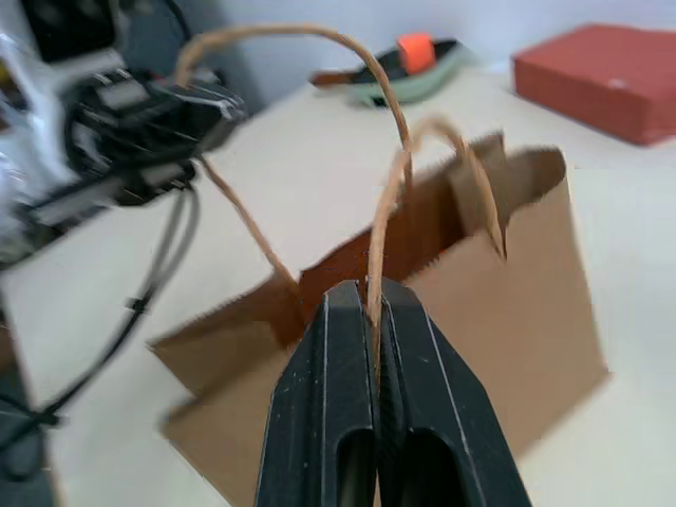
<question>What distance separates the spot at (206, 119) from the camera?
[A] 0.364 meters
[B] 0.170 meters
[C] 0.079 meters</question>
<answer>B</answer>
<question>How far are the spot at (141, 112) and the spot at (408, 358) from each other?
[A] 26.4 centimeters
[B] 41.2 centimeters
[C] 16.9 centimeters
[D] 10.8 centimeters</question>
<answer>C</answer>
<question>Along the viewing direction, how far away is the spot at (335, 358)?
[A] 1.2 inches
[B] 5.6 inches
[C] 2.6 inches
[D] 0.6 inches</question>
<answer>C</answer>
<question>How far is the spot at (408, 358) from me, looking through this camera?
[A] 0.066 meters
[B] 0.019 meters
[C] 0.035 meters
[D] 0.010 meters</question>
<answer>A</answer>
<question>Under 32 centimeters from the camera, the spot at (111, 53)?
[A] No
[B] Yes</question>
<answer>B</answer>
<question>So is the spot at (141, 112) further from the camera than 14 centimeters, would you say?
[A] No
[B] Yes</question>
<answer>B</answer>
